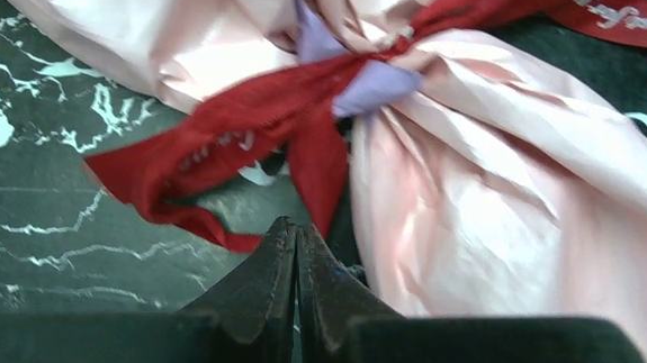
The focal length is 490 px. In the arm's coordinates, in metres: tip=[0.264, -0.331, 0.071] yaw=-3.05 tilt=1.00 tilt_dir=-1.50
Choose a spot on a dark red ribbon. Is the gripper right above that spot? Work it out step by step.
Dark red ribbon: pixel (285, 112)
Going straight down, the gripper lands at: (292, 230)
Gap right in the image ≈ -0.003 m
Gap up in the image ≈ 0.037 m
Image right, in the arm's axes = (cos(yaw), sin(yaw)) = (cos(-3.05), sin(-3.05)) = (-0.996, -0.091)
Image up, in the arm's axes = (-sin(yaw), cos(yaw)) = (0.091, -0.996)
Move = gap right · image right + gap up · image up = -0.003 · (-0.996, -0.091) + 0.037 · (0.091, -0.996) = (0.006, -0.037) m
New position = tip + move = (0.264, -0.331) + (0.006, -0.037) = (0.270, -0.368) m
Length of the move = √(0.006² + (-0.037)²) = 0.037 m
Lined up (within 0.02 m)? 0.037 ≥ 0.02, so no
